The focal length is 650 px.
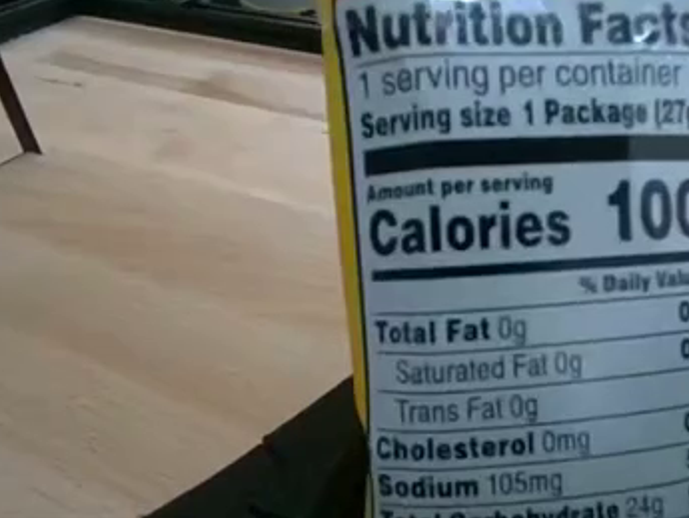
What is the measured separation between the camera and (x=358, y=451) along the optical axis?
7.5 centimetres

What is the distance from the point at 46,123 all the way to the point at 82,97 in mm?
35

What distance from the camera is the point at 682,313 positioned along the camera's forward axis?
0.06 metres

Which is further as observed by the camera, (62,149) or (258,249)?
(62,149)

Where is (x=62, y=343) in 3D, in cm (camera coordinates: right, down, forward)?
(-10.8, 3.3, 27.0)

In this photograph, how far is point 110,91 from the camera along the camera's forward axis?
1.463 feet

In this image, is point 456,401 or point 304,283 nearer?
point 456,401

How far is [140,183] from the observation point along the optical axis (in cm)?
35.5

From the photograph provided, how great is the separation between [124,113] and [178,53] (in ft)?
0.31

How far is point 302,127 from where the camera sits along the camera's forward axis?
1.282 ft

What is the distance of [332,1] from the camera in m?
0.06

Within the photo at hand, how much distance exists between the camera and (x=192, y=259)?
0.30 meters

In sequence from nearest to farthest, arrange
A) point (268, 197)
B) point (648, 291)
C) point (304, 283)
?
1. point (648, 291)
2. point (304, 283)
3. point (268, 197)

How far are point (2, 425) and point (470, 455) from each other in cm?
22.7

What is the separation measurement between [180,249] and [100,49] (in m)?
0.26

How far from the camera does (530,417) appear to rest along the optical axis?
5.7 centimetres

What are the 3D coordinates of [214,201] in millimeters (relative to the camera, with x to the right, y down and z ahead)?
(-63, -29, 336)

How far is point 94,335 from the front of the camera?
0.27m

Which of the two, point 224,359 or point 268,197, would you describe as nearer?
point 224,359

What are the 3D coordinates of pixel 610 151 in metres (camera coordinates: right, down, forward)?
(0.025, -0.010, 0.057)

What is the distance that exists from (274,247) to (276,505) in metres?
0.24

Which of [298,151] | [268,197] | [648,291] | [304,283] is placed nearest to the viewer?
[648,291]

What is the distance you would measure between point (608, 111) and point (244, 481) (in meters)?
0.05
